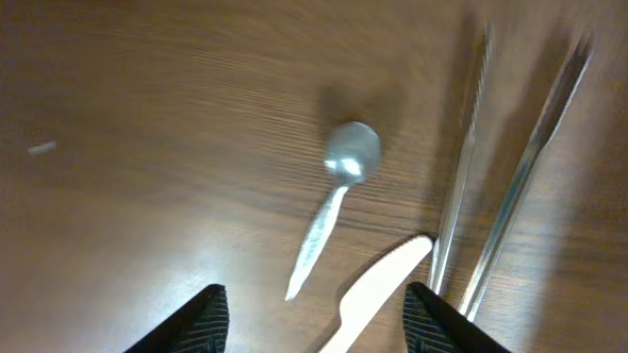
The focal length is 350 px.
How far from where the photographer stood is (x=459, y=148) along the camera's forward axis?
0.18 metres

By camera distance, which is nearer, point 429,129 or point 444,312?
point 444,312

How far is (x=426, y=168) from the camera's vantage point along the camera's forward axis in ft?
0.61

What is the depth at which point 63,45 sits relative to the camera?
0.672ft

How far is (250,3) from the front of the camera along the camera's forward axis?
177 millimetres

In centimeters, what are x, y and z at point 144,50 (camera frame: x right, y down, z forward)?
(-9.6, -7.1, 19.6)

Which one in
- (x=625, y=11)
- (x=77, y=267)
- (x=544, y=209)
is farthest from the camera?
(x=77, y=267)

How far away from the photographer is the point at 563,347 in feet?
0.66

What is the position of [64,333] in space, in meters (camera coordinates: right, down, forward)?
(-0.208, 0.131, 0.286)

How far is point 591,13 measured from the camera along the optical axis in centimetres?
14.9

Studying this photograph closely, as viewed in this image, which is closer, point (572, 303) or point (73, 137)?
point (572, 303)

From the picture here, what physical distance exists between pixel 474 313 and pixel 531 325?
33 millimetres

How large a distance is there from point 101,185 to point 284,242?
5.09 inches

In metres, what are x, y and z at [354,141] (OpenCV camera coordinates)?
(0.021, -0.018, 0.179)

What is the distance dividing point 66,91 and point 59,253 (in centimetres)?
12.5

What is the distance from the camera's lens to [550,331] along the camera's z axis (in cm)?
20.0

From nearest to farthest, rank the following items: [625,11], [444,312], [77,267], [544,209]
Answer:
[444,312] → [625,11] → [544,209] → [77,267]

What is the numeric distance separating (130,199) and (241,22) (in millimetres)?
136

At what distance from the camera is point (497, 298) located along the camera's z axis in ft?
0.66

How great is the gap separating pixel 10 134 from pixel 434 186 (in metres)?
0.28

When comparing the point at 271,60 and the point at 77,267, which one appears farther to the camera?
the point at 77,267

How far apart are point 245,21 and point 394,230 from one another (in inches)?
5.51

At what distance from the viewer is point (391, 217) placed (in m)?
0.20
